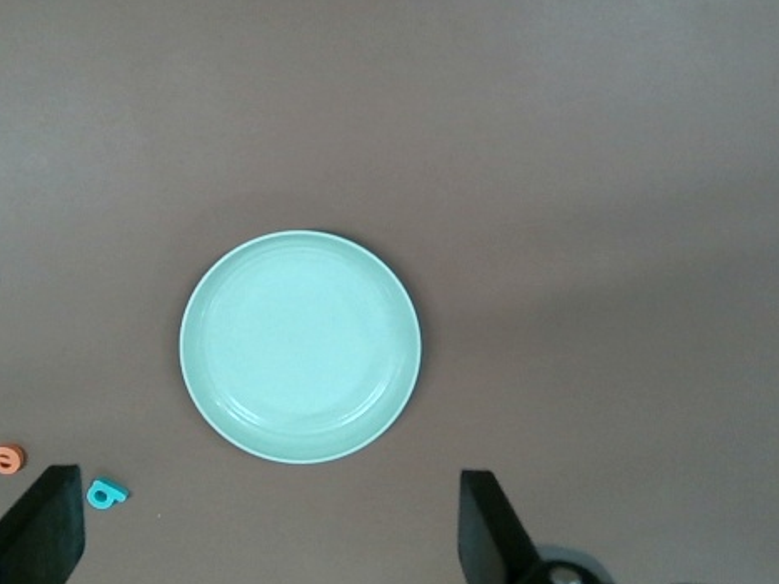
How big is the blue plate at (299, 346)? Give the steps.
Physical size ≈ 19.7 cm
Edges: (180, 347), (419, 347)
Size in pixels = 419 - 180 = 239 px
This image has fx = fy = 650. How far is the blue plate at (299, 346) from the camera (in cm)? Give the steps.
Distance = focal length × physical size / size in pixels = 650 × 19.7 / 239 = 53.6 cm
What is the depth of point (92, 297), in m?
0.55
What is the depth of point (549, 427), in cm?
56.4
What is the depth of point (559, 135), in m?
0.53
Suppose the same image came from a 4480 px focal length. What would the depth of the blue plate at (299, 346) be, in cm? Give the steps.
Distance = focal length × physical size / size in pixels = 4480 × 19.7 / 239 = 369.3 cm
